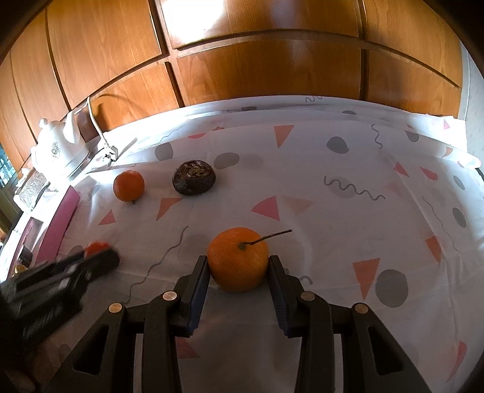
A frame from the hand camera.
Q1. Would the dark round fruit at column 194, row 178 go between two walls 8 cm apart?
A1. Yes.

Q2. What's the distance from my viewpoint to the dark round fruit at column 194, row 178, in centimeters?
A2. I'd estimate 17.5 cm.

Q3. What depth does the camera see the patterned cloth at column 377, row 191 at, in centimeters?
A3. It's 14.7 cm away.

